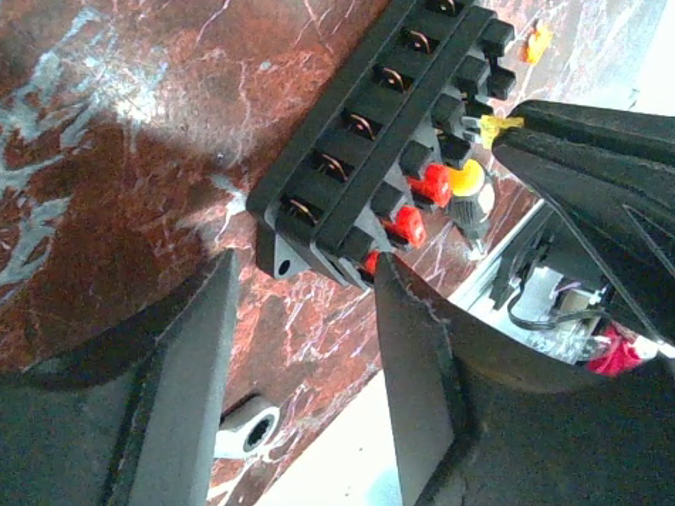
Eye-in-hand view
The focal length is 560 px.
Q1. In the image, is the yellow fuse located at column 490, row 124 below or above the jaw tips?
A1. above

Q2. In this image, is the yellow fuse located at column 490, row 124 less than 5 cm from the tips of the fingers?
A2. no

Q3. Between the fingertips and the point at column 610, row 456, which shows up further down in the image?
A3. the point at column 610, row 456

